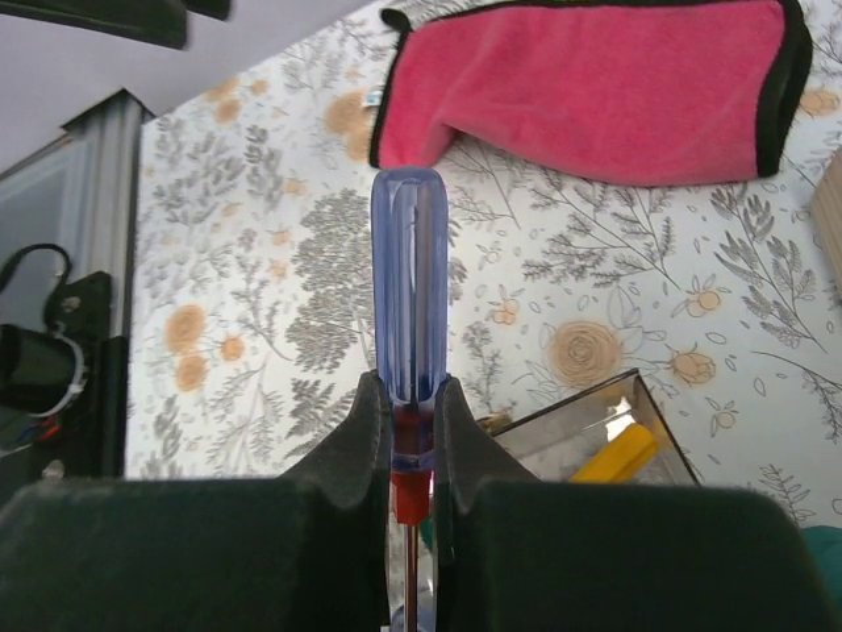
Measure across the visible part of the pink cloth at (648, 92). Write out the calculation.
Real size: about 26.8 cm
Edge pixels: (386, 92), (800, 92)
Size in the image = 800 - 386 = 414 px
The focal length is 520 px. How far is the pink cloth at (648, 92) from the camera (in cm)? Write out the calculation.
Depth = focal length * real size / size in the image = 520 * 26.8 / 414 = 33.7 cm
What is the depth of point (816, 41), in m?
0.303
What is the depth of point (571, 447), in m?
0.274
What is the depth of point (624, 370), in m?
0.278
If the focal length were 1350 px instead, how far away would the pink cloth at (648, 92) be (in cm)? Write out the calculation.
Depth = focal length * real size / size in the image = 1350 * 26.8 / 414 = 87.4 cm
